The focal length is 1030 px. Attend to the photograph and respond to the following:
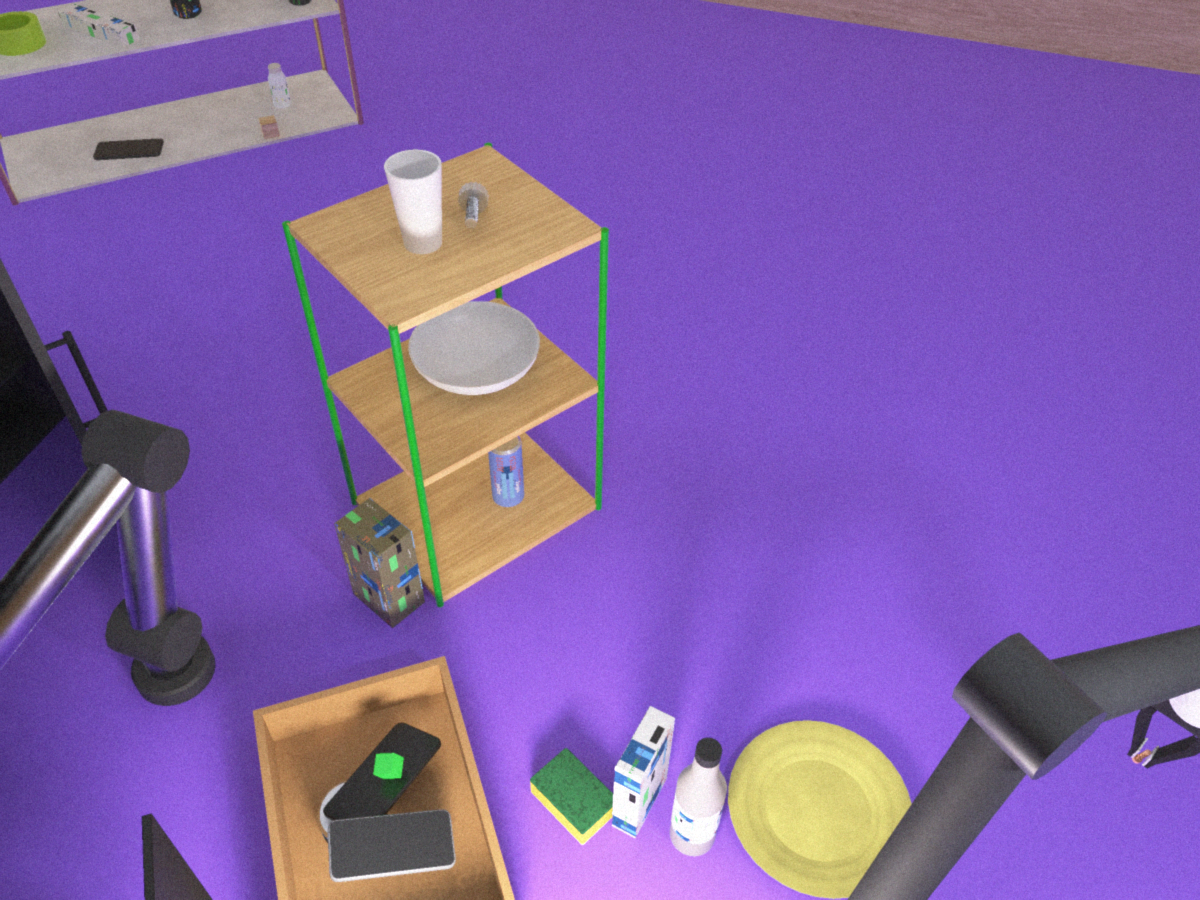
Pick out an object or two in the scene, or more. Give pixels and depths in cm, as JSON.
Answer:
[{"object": "plate", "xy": [815, 805], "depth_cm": 136.1}]

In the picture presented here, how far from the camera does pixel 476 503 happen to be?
1.70 metres

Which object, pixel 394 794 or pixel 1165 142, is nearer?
pixel 394 794

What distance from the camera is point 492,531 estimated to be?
1656 mm

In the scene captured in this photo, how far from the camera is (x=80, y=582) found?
159.2cm

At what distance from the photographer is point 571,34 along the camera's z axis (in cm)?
289.1

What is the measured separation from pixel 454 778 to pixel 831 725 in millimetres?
521

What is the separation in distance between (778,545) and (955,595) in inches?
11.06

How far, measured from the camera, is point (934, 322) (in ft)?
6.73

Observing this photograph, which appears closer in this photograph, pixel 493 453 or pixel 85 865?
pixel 85 865

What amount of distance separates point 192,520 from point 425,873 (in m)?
0.72

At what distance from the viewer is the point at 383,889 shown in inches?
50.37

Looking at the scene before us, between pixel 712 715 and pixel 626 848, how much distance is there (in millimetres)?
227

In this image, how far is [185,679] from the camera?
1.44 metres

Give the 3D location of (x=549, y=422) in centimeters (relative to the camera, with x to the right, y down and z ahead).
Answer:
(-9.0, -4.9, 184.5)

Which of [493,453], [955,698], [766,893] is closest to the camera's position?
[955,698]

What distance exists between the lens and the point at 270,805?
1.28m

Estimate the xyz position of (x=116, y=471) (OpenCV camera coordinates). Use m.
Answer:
(-0.581, 0.026, 1.238)
